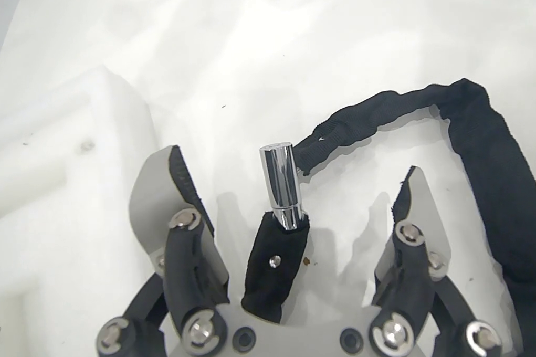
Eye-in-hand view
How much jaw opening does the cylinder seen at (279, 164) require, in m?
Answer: 0.017 metres
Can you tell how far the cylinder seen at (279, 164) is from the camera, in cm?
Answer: 13.7 centimetres
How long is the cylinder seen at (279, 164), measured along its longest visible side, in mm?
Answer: 50 millimetres
